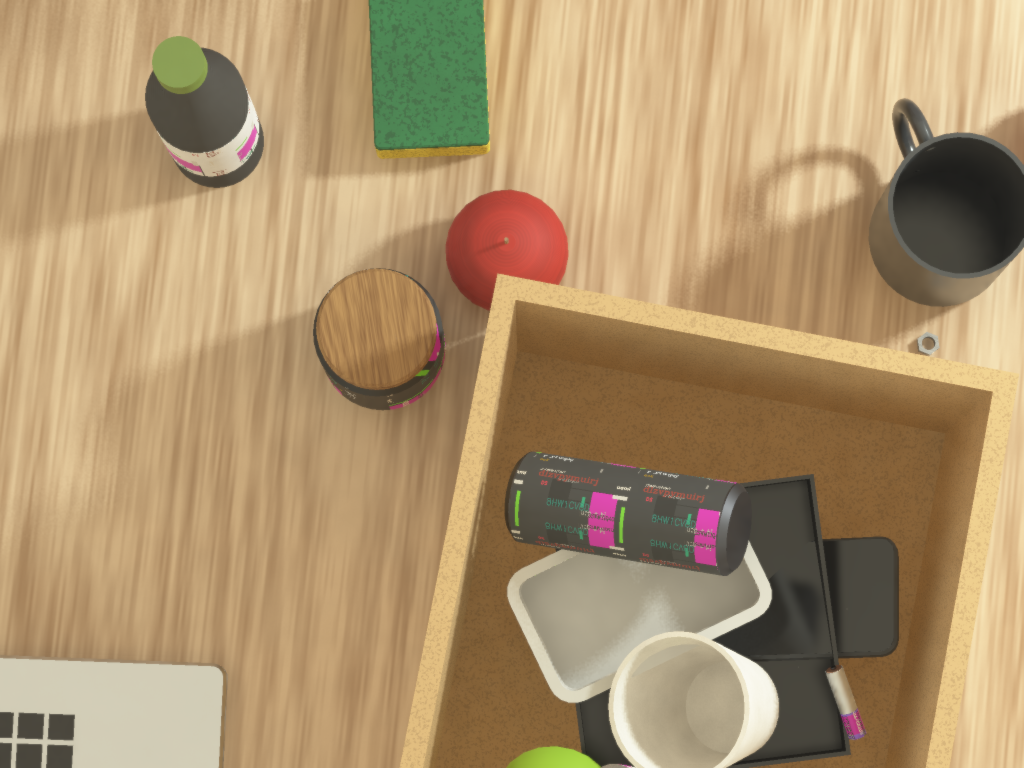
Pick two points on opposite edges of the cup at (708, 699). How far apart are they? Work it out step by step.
Actual size ~ 10.3 cm
Endpoints: (609, 699), (778, 699)
Size in the image = 778 - 609 = 169 px
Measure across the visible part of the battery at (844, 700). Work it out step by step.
Actual size ~ 4.7 cm
Endpoints: (832, 666), (859, 738)
Size in the image = sqrt((859 - 832)**2 + (738 - 666)**2) = 77 px
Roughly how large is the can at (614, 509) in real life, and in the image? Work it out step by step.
Actual size ~ 14.0 cm
Endpoints: (506, 492), (749, 532)
Size in the image = sqrt((749 - 506)**2 + (532 - 492)**2) = 246 px
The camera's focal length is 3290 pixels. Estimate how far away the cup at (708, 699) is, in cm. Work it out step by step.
Distance from the camera = focal length * actual size / size in the image = 3290 * 10.3 / 169 = 200.5 cm
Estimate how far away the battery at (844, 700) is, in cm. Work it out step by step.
Distance from the camera = focal length * actual size / size in the image = 3290 * 4.7 / 77 = 200.8 cm
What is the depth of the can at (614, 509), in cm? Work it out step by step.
Distance from the camera = focal length * actual size / size in the image = 3290 * 14.0 / 246 = 187.2 cm
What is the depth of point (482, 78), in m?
2.07
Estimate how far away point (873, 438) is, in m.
2.07
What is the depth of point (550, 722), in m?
2.05
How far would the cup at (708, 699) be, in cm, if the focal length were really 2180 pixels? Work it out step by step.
Distance from the camera = focal length * actual size / size in the image = 2180 * 10.3 / 169 = 132.9 cm
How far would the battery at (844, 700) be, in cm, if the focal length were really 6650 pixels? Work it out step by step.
Distance from the camera = focal length * actual size / size in the image = 6650 * 4.7 / 77 = 405.9 cm
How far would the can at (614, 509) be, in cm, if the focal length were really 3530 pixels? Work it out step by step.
Distance from the camera = focal length * actual size / size in the image = 3530 * 14.0 / 246 = 200.9 cm
